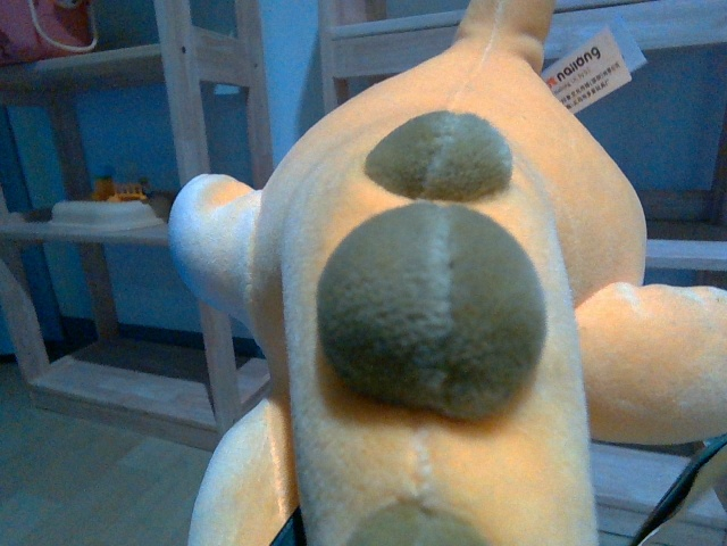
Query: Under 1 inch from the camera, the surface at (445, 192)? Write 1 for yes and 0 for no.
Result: 0
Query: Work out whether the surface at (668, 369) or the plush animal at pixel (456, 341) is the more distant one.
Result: The surface at (668, 369).
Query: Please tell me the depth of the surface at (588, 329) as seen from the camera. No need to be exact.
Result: ~4 inches.
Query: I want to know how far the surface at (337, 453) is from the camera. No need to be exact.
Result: ~3 inches.
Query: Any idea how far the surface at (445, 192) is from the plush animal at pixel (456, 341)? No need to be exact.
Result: ~1 inch.
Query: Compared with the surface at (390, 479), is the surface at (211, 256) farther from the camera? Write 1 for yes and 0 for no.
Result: 1
